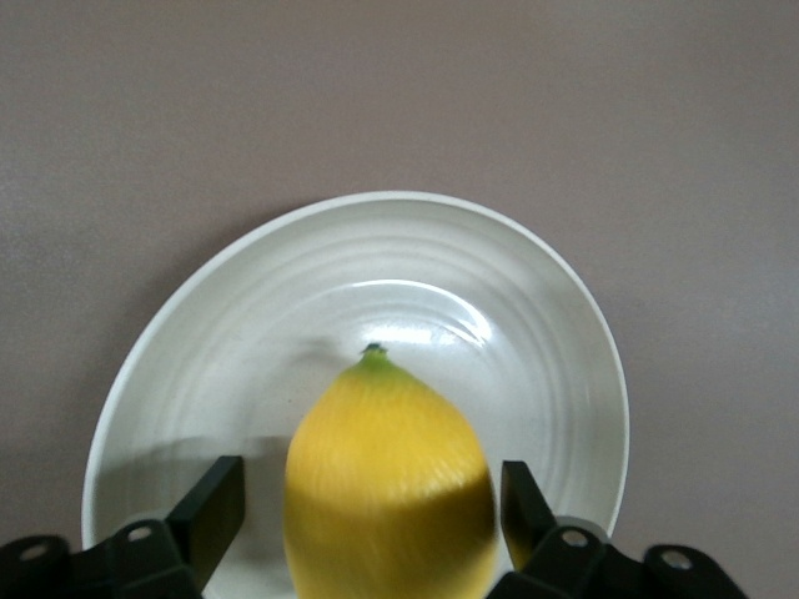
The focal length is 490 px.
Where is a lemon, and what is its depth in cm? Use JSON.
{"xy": [390, 496], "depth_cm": 12.8}
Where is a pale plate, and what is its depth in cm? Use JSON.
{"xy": [472, 305], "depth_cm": 18.3}
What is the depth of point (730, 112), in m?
0.25
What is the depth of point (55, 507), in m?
0.15
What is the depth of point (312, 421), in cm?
14.2
